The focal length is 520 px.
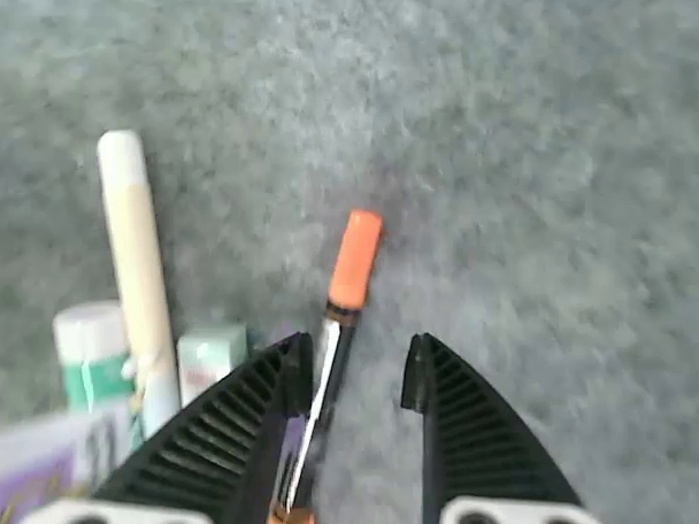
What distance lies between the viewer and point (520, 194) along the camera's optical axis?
0.464 feet

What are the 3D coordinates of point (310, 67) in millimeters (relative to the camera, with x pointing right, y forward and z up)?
(-11, 146, 54)

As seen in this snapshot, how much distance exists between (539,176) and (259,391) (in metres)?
0.092

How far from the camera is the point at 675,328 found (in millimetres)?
140

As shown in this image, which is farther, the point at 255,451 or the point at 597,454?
the point at 597,454

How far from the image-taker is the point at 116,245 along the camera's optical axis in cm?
15.4

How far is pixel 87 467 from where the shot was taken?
0.154 meters

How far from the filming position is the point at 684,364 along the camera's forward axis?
14.1 centimetres

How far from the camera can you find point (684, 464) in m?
0.145

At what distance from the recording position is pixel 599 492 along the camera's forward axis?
0.492ft

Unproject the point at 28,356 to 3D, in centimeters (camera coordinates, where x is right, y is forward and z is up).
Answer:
(-10.6, 17.3, -3.1)

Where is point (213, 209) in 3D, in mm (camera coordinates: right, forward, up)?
(-41, 156, 16)

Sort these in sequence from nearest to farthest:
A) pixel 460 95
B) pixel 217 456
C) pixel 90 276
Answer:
pixel 217 456 < pixel 460 95 < pixel 90 276

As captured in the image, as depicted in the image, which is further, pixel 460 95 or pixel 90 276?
pixel 90 276

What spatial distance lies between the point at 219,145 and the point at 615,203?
11.2cm

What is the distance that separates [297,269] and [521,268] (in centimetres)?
6.4

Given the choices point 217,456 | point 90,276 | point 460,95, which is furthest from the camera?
point 90,276

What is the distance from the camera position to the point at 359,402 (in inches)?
6.16

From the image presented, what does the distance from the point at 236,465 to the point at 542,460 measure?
52mm

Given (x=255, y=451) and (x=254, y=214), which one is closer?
(x=255, y=451)

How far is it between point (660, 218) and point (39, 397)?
19.7 cm

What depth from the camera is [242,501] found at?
0.262 ft

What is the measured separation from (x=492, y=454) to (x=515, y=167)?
0.263ft
